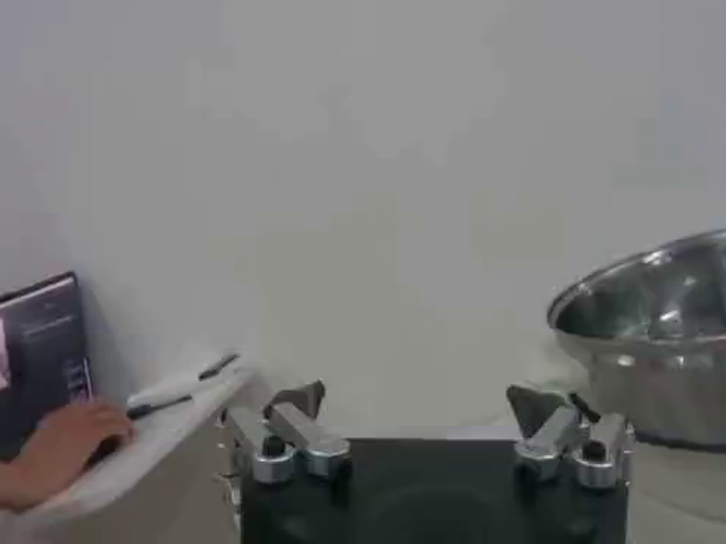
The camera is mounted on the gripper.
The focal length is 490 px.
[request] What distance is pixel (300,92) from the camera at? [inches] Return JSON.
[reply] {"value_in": 29.1}
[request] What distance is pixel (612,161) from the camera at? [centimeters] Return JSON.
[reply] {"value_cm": 64.5}
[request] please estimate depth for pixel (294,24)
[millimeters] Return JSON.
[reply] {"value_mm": 724}
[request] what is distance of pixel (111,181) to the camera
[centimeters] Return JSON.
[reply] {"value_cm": 83.7}
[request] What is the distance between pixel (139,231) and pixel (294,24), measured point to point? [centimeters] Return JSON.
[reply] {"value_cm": 42.0}
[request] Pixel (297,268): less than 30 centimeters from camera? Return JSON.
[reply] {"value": false}
